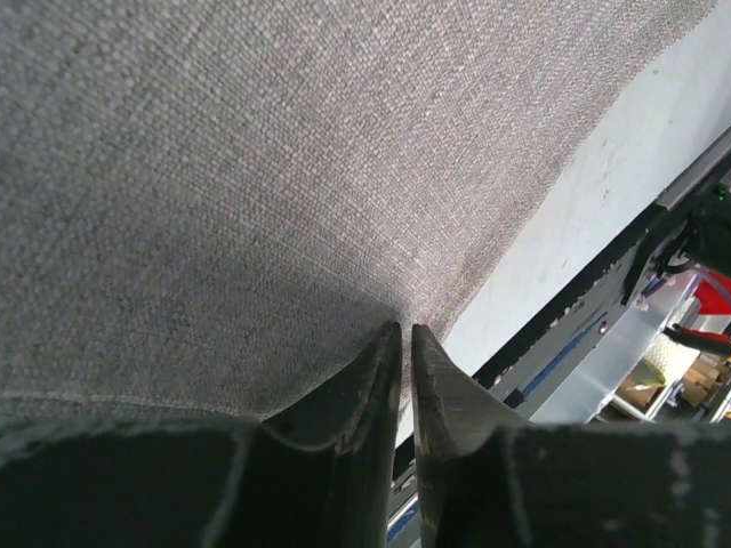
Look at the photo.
Seen from the camera, the cloth seen at x=200, y=194 lies at a depth of 8 cm.
From where the picture was taken, point x=168, y=238 is about 8 cm away.
The cloth seen at x=200, y=194 lies at a distance from point x=463, y=212 of about 8 cm.
Point x=267, y=250 and point x=525, y=346 differ in depth, and the closer of them is point x=267, y=250.
Point x=380, y=201 is at a depth of 11 cm.
Seen from the camera, point x=725, y=159 lies at a depth of 39 cm.
